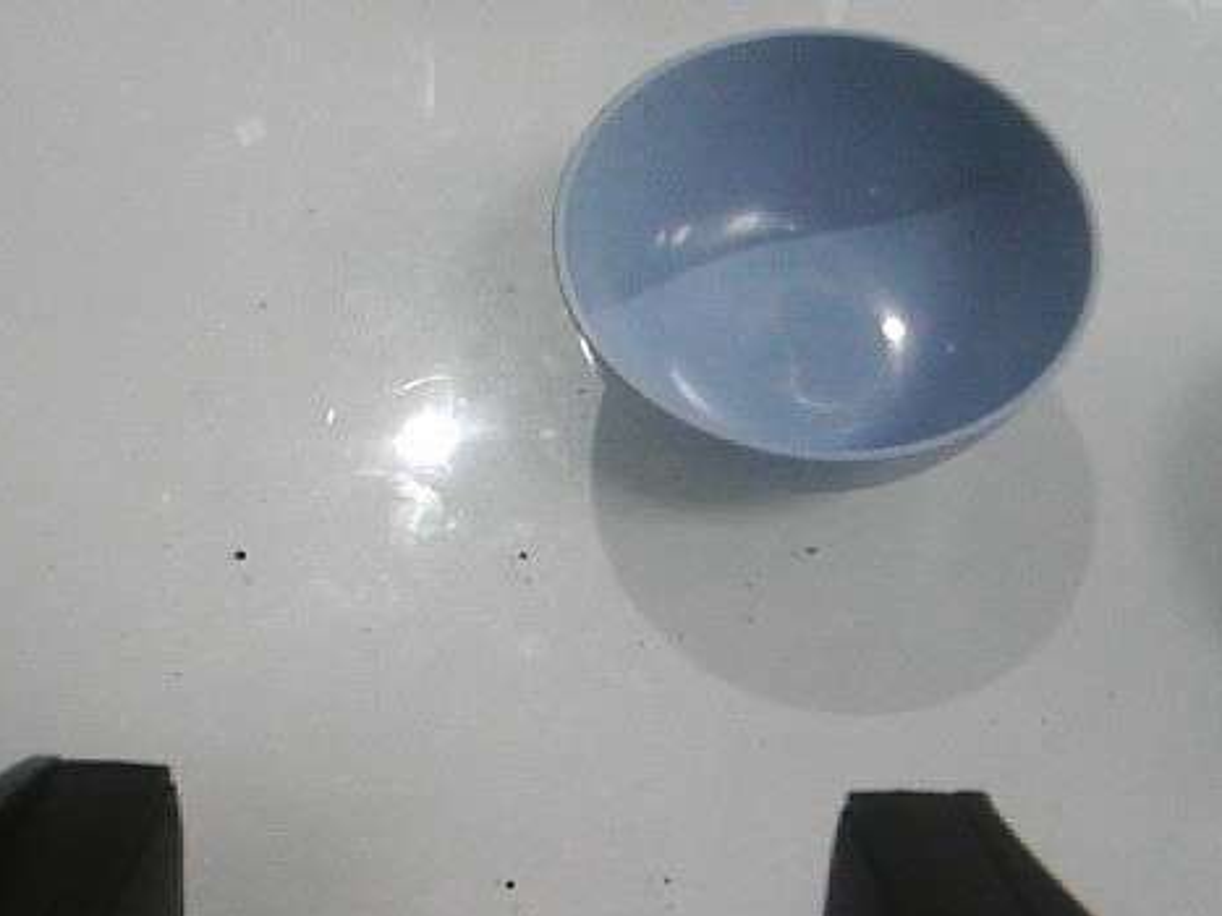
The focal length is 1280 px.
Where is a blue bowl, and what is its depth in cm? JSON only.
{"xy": [822, 247], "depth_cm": 38.0}
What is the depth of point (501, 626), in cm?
34.4
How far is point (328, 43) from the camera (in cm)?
43.3
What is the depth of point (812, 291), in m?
0.378
